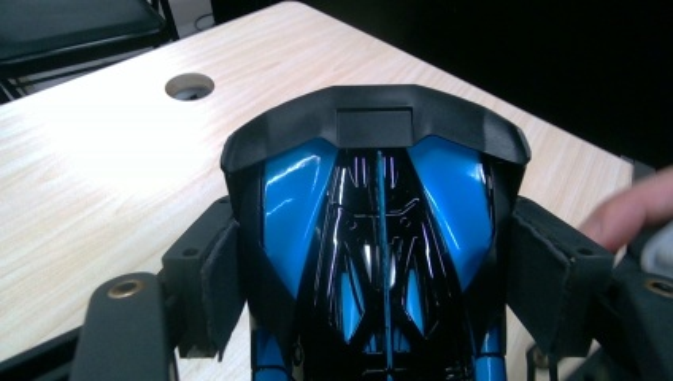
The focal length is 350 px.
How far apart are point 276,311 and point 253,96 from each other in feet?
1.065

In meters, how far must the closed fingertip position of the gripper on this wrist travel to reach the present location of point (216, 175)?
0.213

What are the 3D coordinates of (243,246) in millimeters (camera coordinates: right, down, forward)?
(-22, 13, 82)

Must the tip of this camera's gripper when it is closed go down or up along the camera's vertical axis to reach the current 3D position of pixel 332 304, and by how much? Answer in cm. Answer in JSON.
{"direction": "down", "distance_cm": 1.8}

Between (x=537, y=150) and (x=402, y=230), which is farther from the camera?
(x=537, y=150)

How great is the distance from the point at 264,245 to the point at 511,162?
5.8 centimetres

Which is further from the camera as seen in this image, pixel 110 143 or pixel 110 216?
pixel 110 143

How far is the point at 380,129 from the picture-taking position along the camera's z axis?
0.078 metres

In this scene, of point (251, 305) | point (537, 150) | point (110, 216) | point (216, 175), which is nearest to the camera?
point (251, 305)

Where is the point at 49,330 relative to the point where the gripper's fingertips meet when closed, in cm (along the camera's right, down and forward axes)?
(-18.1, 7.6, 9.1)

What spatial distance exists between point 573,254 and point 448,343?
0.032 m

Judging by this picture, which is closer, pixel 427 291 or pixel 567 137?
pixel 427 291

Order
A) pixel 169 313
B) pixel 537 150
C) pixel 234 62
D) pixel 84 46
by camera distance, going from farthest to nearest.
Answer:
pixel 84 46 > pixel 234 62 > pixel 537 150 > pixel 169 313

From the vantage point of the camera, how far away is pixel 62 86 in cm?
33.9

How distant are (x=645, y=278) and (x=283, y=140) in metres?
0.074

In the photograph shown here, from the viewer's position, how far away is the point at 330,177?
0.078m

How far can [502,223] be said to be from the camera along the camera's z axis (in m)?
0.078

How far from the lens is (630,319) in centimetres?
5.4

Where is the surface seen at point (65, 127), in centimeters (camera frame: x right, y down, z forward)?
(-24.2, -5.6, 30.6)

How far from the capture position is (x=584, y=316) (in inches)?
2.54

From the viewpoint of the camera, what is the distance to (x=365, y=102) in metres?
0.079

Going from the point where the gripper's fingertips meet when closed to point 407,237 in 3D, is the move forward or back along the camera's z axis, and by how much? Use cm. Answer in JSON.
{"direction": "back", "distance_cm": 3.7}

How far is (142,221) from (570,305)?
27.1 cm

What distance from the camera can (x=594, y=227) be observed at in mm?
127

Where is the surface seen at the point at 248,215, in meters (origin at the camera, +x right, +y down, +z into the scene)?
(-0.020, 0.006, 0.080)

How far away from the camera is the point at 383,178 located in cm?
7.8

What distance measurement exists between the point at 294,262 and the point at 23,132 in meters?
0.348
